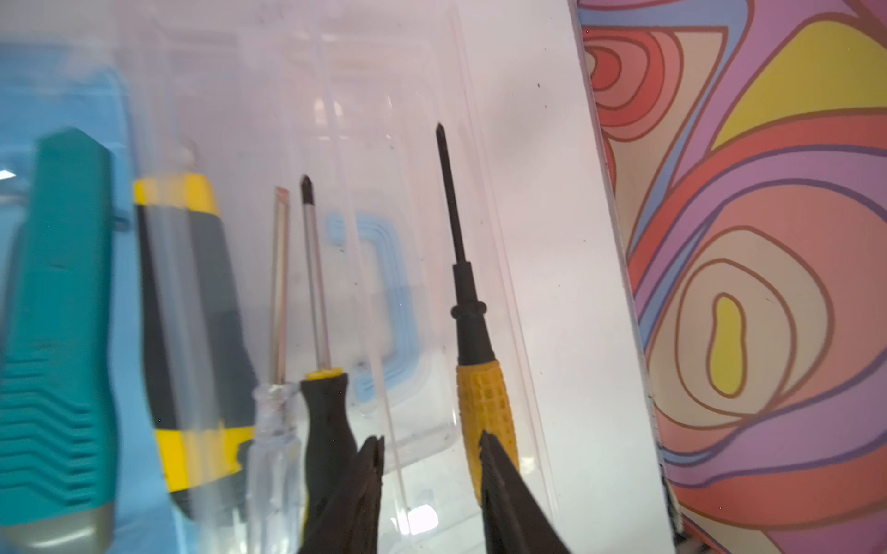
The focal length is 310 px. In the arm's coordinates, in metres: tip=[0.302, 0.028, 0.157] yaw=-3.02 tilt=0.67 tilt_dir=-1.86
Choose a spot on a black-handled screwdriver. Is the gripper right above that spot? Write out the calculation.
Black-handled screwdriver: at (326, 421)
Spot straight below the gripper: (363, 374)
Error right in the image ≈ -0.028 m
Error up in the image ≈ 0.003 m
Image right, in the arm's axes = (cos(yaw), sin(yaw)) = (cos(-3.02), sin(-3.02)) = (-0.993, -0.121)
Image up, in the arm's axes = (-sin(yaw), cos(yaw)) = (0.121, -0.993)
Move = error right · image right + error up · image up = -0.028 · (-0.993, -0.121) + 0.003 · (0.121, -0.993) = (0.028, 0.000) m
New position = tip + move = (0.302, 0.028) + (0.028, 0.000) = (0.330, 0.028) m
Length of the move = √(0.028² + 0.000²) = 0.028 m
Lined up (within 0.02 m)? 0.028 ≥ 0.02, so no
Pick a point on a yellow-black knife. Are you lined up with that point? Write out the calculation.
Yellow-black knife: at (218, 319)
Spot straight below the gripper: (363, 374)
Error right in the image ≈ -0.074 m
Error up in the image ≈ 0.039 m
Image right, in the arm's axes = (cos(yaw), sin(yaw)) = (cos(-3.02), sin(-3.02)) = (-0.993, -0.121)
Image up, in the arm's axes = (-sin(yaw), cos(yaw)) = (0.121, -0.993)
Move = error right · image right + error up · image up = -0.074 · (-0.993, -0.121) + 0.039 · (0.121, -0.993) = (0.078, -0.030) m
New position = tip + move = (0.302, 0.028) + (0.078, -0.030) = (0.380, -0.002) m
Length of the move = √(0.078² + (-0.030)²) = 0.084 m
Lined up (within 0.02 m)? 0.084 ≥ 0.02, so no
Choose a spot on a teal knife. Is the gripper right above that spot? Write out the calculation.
Teal knife: at (58, 287)
Spot straight below the gripper: (363, 374)
Error right in the image ≈ -0.130 m
Error up in the image ≈ 0.050 m
Image right, in the arm's axes = (cos(yaw), sin(yaw)) = (cos(-3.02), sin(-3.02)) = (-0.993, -0.121)
Image up, in the arm's axes = (-sin(yaw), cos(yaw)) = (0.121, -0.993)
Move = error right · image right + error up · image up = -0.130 · (-0.993, -0.121) + 0.050 · (0.121, -0.993) = (0.135, -0.034) m
New position = tip + move = (0.302, 0.028) + (0.135, -0.034) = (0.437, -0.006) m
Length of the move = √(0.135² + (-0.034)²) = 0.139 m
Lined up (within 0.02 m)? 0.139 ≥ 0.02, so no
